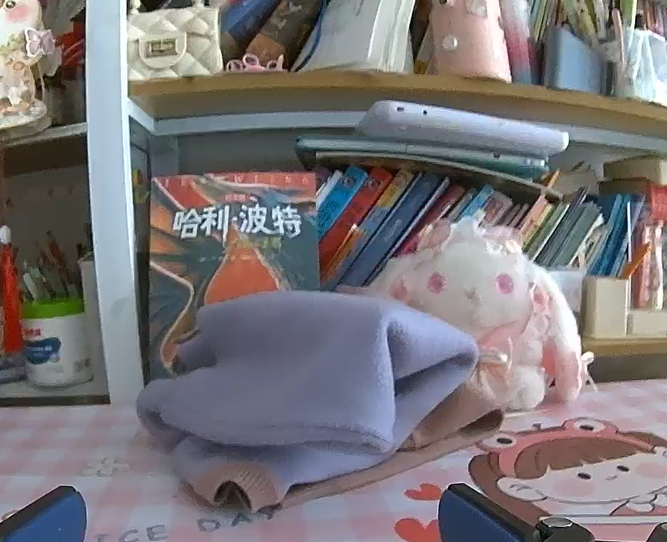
Between the point at (241,529) and the point at (136,228), the one more in the foreground is the point at (241,529).
The distance between the lens and the point at (118,471) is 13.6 inches.
Of the point at (180,196) and the point at (174,528), the one nearer the lens is the point at (174,528).
The 3D distance between the point at (174,528) and the point at (320,304) comes to 6.0 inches.
Along the camera's viewing axis, the point at (320,304) is 12.1 inches out.
The point at (267,403) has a depth from the camera of 11.5 inches.
